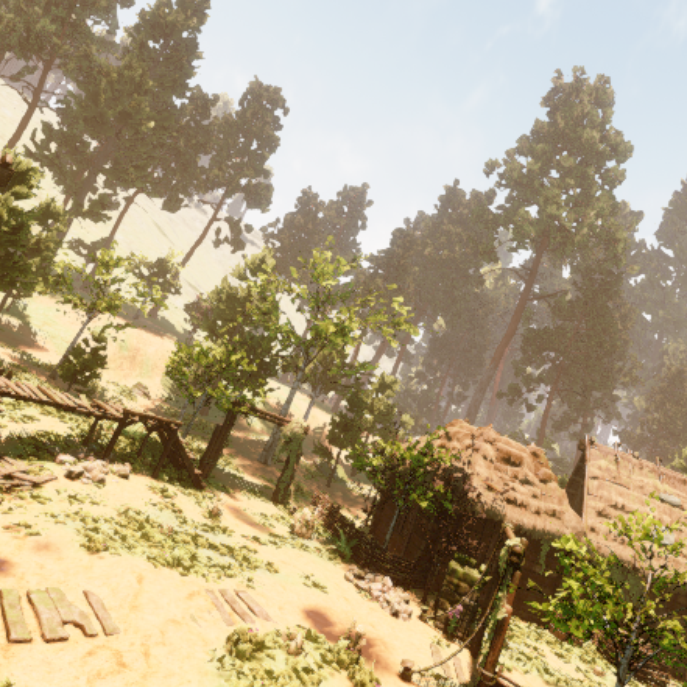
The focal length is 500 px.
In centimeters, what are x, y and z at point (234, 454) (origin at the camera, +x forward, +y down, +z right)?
(3029, 625, -622)

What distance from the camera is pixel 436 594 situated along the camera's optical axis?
1909cm

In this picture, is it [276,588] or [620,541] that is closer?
[276,588]

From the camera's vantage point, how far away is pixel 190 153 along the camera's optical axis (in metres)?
51.5

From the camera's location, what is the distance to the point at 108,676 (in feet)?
28.2

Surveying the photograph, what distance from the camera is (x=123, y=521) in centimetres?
1416

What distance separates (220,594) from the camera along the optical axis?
1243 centimetres

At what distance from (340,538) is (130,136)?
45.1m

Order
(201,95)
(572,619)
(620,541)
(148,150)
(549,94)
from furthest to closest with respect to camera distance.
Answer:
(549,94)
(201,95)
(148,150)
(620,541)
(572,619)

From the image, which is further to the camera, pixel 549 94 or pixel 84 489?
pixel 549 94

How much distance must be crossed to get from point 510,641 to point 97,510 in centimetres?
1332

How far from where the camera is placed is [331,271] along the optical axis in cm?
3260

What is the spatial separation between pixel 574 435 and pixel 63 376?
53.1 metres

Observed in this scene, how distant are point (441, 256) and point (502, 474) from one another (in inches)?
1894

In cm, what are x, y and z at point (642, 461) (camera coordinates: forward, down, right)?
(2464, 578, 1500)

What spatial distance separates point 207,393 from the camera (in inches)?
862

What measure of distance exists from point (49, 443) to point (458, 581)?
13695 mm

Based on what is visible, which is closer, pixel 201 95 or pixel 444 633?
pixel 444 633

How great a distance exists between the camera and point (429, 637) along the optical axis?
48.5 ft

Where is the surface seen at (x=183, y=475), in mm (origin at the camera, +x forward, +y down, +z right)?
(20220, 4962, -6092)

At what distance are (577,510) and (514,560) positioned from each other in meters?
16.9

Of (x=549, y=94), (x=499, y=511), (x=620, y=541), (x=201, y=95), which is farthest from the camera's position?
(x=549, y=94)

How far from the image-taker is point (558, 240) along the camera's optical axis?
5155cm
